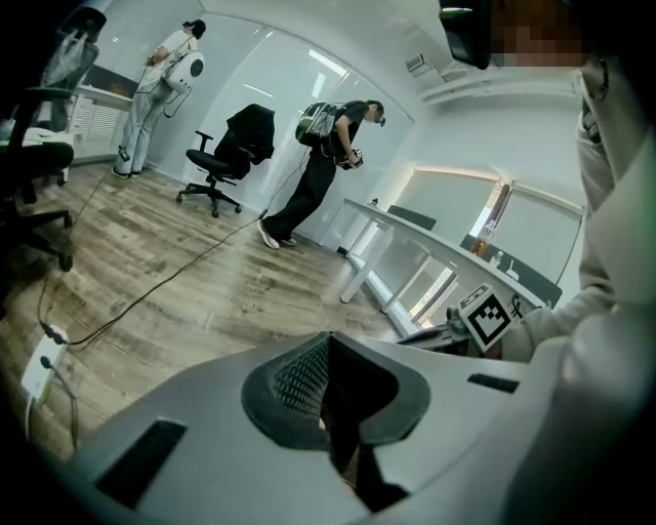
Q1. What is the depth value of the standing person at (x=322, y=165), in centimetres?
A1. 117.7 cm

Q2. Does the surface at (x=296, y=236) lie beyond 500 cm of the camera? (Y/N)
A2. N

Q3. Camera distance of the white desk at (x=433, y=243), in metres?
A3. 0.674 m

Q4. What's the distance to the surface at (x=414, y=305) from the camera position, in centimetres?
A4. 147.0 cm

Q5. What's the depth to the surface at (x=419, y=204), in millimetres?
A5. 1734 mm

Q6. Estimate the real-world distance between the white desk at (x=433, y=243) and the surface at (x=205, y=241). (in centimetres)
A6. 134.6 cm

